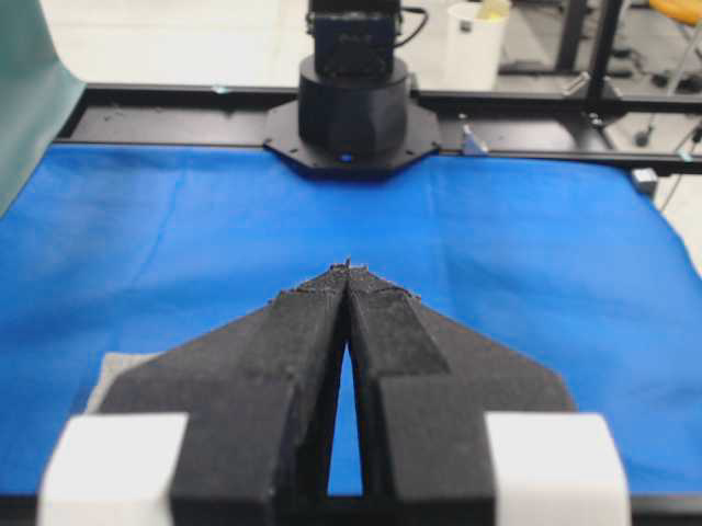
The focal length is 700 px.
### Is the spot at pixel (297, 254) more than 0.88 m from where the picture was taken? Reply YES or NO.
NO

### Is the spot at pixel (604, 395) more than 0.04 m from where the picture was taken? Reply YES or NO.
YES

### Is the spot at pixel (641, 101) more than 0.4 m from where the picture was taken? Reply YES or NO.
YES

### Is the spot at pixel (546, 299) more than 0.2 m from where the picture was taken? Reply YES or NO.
NO

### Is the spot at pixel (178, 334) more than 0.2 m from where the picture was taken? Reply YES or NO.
NO

